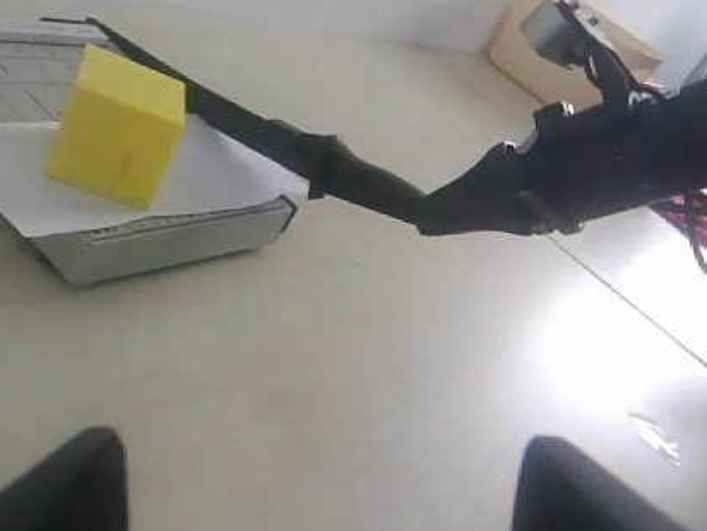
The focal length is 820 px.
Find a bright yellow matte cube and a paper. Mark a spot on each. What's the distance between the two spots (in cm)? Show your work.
Bright yellow matte cube: pixel (122, 127), depth ~ 45.5 cm
Paper: pixel (213, 175), depth ~ 55.7 cm
Difference in the image plane ~ 3.7 cm
Depth difference = 55.7 - 45.5 = 10.2 cm
Total distance = sqrt(difference in the image plane**2 + depth difference**2) = sqrt(3.7**2 + 10.2**2) = 10.9 cm
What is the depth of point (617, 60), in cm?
46.7
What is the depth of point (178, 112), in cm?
47.1
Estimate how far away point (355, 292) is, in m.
0.608
